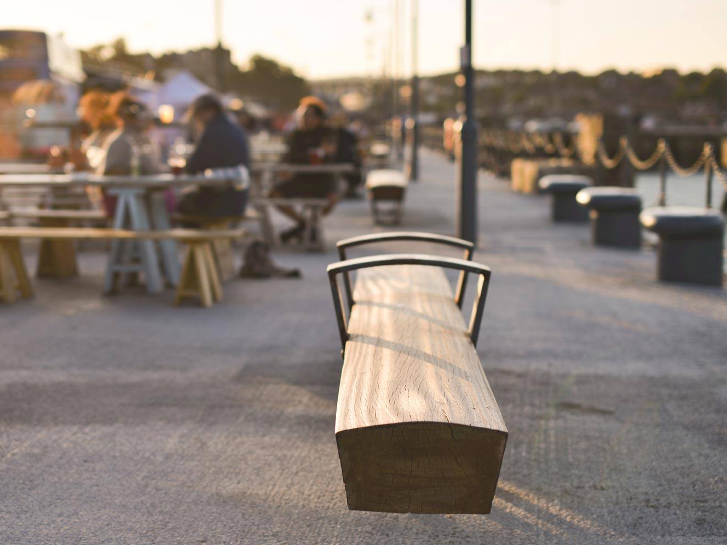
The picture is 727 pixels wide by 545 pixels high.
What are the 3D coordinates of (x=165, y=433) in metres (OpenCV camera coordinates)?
(-0.97, 0.78, 5.23)

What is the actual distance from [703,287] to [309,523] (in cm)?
694

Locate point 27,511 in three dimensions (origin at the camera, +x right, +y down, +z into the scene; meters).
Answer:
(-1.29, 0.92, 4.11)

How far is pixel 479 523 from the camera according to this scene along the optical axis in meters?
4.08

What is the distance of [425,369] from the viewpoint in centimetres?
377

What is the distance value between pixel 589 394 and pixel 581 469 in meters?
1.38

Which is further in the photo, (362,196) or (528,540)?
(362,196)

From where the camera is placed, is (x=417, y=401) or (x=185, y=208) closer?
(x=417, y=401)

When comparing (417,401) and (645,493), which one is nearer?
(417,401)

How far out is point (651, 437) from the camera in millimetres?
5209

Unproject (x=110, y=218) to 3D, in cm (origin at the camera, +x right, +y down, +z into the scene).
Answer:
(-242, -52, 1031)

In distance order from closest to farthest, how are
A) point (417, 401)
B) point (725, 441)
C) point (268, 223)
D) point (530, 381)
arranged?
point (417, 401) < point (725, 441) < point (530, 381) < point (268, 223)

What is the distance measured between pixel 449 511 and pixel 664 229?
720 cm

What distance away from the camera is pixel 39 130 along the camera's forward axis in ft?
83.6

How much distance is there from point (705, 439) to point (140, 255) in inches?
231

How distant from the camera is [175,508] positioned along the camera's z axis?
4.17 metres

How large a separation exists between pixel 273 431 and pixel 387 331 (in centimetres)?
109

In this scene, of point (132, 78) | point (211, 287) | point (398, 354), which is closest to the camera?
point (398, 354)

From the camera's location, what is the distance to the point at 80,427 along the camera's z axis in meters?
5.34

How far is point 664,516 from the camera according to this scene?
414 centimetres

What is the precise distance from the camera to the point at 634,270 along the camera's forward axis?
1118 cm

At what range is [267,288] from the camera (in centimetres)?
1002

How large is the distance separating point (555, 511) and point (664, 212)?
6.46m
